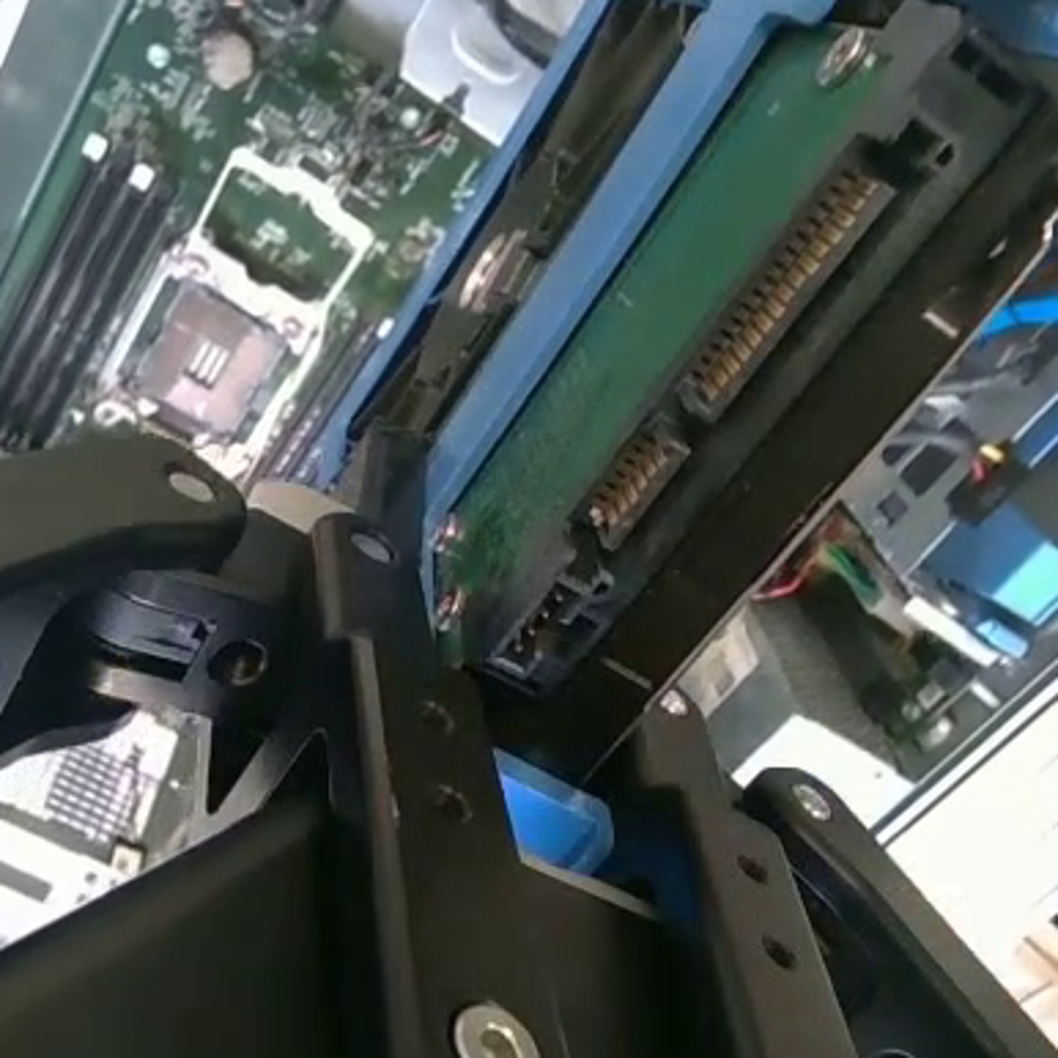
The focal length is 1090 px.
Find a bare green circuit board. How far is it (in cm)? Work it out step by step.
Position in the image: (757, 171)
Opposite edges: (466, 602), (819, 83)
Size in the image = sqrt((819 - 466)**2 + (602 - 83)**2) = 628 px
True size ~ 6.3 cm
Depth = focal length * true size / size in the image = 1090 * 6.3 / 628 = 10.9 cm
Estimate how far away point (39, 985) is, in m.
0.064
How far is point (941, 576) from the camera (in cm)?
40.4
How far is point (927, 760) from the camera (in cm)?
41.8
